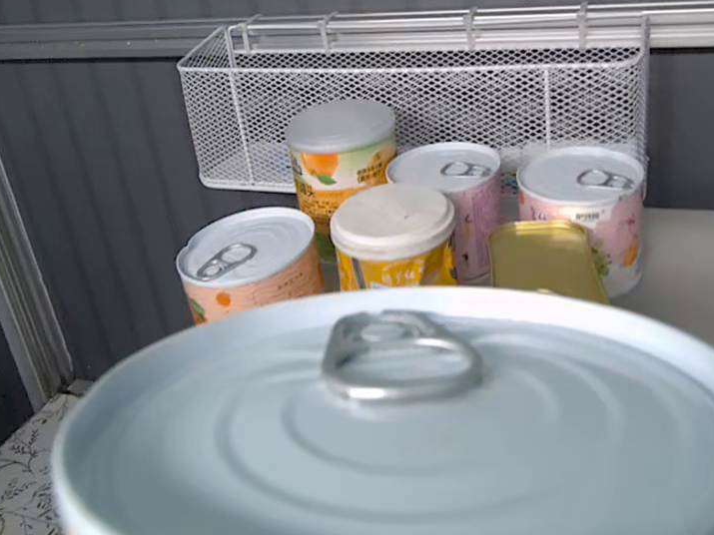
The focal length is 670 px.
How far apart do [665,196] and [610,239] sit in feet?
0.88

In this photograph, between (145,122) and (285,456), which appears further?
(145,122)

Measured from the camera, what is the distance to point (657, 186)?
585 mm

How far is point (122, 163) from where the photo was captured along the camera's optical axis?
2.744ft

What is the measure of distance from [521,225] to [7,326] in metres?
0.85

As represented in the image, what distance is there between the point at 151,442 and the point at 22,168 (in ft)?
3.05

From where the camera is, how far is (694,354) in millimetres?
79

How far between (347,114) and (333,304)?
364 millimetres

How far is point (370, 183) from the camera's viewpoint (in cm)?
44.0

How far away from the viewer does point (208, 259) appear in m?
0.38

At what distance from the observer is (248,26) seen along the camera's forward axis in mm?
636

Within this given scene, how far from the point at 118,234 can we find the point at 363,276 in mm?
630

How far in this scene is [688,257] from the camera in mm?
407

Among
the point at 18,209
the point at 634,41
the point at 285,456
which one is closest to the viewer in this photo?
the point at 285,456

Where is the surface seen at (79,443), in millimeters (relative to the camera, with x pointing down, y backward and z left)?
(15, -74, 27)

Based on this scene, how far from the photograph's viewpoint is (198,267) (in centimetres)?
37.1

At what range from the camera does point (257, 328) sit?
0.332ft

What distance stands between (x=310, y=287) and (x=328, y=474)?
0.987 ft

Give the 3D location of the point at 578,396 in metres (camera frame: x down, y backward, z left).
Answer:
(0.014, -0.079, -0.026)

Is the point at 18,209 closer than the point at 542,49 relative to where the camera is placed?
No

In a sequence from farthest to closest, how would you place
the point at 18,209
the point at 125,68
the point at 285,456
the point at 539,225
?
the point at 18,209 → the point at 125,68 → the point at 539,225 → the point at 285,456

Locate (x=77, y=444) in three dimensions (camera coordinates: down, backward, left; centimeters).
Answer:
(1.5, -7.4, 2.7)

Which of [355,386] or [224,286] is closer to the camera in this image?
[355,386]
